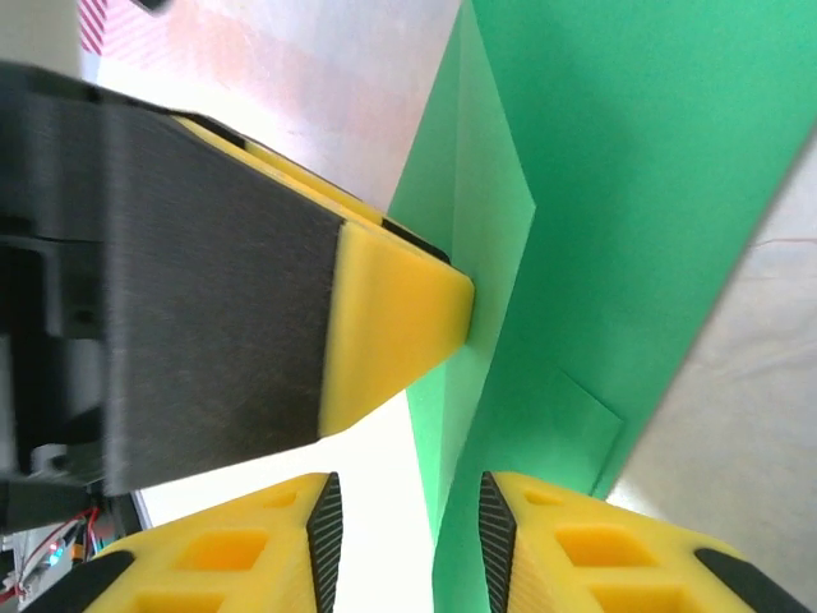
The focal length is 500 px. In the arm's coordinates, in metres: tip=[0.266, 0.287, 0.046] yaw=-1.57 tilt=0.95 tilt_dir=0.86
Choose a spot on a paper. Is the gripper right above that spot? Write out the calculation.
Paper: pixel (638, 192)
Spot straight below the gripper: (521, 467)
Error right in the picture ≈ 0.030 m
Error up in the picture ≈ 0.059 m
Picture right, in the arm's axes = (cos(yaw), sin(yaw)) = (cos(-1.57), sin(-1.57)) = (0.001, -1.000)
Picture up, in the arm's axes = (-sin(yaw), cos(yaw)) = (1.000, 0.001)
Move = error right * picture right + error up * picture up = 0.030 * (0.001, -1.000) + 0.059 * (1.000, 0.001) = (0.059, -0.030) m
Target = tip + move = (0.266, 0.287) + (0.059, -0.030) = (0.325, 0.257) m
Distance to move = sqrt(0.059^2 + (-0.030)^2) = 0.066 m
Lined up (within 0.02 m)? 0.066 >= 0.02, so no
